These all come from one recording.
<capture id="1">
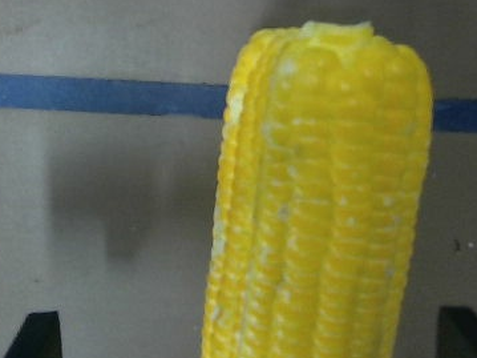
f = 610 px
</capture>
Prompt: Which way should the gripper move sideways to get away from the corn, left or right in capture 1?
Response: Left.

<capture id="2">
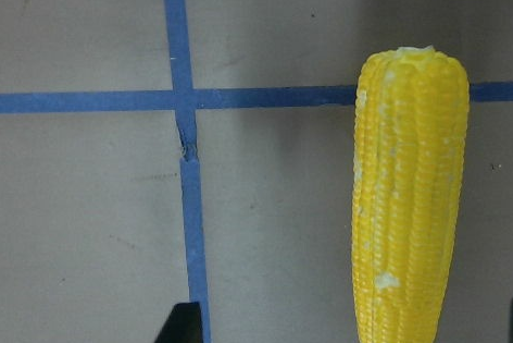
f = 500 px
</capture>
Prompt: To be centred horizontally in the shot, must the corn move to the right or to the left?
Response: Left.

